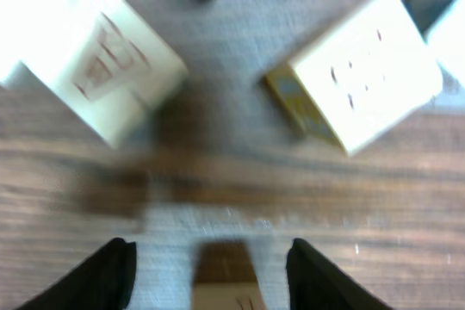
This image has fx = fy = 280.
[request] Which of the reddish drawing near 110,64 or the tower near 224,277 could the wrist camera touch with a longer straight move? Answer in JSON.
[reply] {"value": "the tower"}
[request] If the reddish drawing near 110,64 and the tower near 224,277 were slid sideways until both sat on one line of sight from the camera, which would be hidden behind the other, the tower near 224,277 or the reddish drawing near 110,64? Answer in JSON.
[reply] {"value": "the tower"}
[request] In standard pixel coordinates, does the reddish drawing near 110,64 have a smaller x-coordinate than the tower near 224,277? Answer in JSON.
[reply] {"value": "yes"}
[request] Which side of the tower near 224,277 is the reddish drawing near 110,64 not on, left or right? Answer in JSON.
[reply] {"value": "right"}
